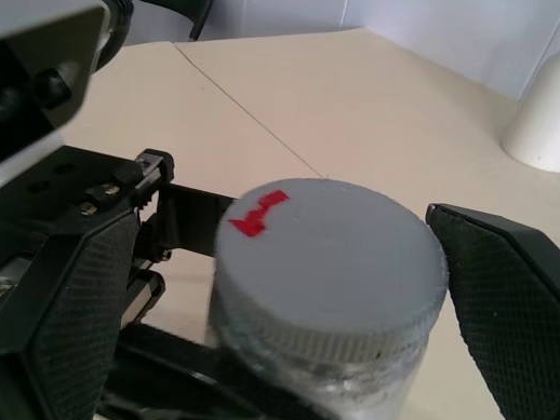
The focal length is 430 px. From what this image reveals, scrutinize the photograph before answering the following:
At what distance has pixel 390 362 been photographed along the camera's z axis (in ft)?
0.261

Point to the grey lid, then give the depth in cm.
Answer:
(331, 268), 8.3 cm

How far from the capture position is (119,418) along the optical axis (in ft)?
0.313

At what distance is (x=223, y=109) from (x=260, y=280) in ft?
1.456

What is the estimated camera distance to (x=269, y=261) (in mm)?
82

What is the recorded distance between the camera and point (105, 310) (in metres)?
0.077

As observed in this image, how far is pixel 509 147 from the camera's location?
1.654 feet

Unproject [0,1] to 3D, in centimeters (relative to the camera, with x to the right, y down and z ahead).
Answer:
(-5.1, -3.8, 7.2)

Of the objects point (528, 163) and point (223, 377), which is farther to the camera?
point (528, 163)

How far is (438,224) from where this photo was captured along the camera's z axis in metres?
0.100

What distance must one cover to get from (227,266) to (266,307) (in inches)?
0.45

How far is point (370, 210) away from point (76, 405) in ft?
0.227

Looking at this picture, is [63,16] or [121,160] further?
[121,160]

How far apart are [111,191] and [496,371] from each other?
0.321 feet

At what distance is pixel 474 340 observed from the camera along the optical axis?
0.086m

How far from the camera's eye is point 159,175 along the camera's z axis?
0.136 m

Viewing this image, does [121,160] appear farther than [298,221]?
Yes

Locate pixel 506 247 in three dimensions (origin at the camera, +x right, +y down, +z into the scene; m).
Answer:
(0.039, 0.006, 0.076)
